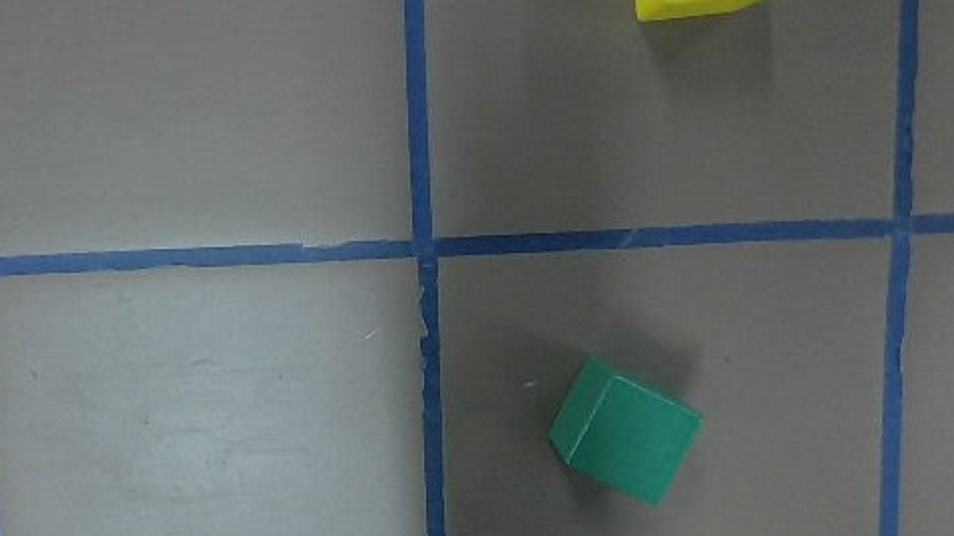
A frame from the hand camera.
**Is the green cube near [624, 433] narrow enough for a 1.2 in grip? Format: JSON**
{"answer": false}

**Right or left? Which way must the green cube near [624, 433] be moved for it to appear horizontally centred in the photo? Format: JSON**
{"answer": "left"}

